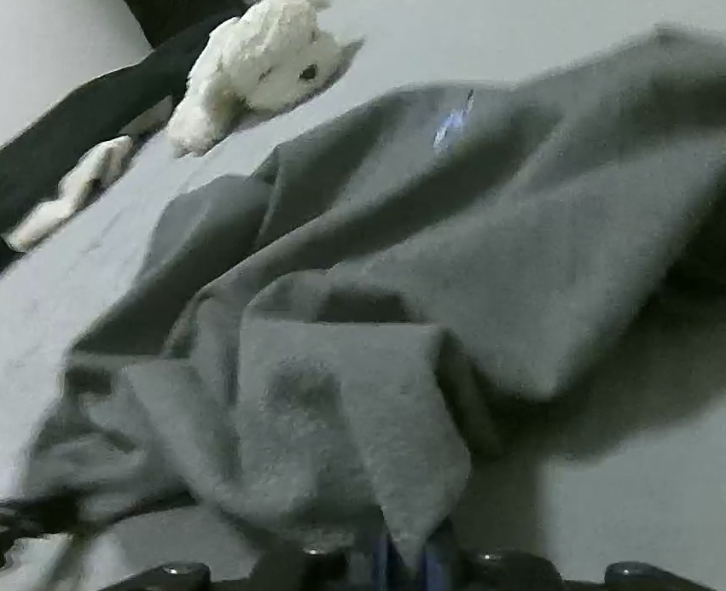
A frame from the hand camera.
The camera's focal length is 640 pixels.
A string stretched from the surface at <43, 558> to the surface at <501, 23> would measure 52.1 cm.
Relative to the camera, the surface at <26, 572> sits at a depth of 30.1 cm.
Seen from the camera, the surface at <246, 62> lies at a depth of 61.7 cm.
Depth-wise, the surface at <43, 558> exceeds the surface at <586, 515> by 13.9 cm.
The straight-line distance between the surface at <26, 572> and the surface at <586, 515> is 31.0 cm.
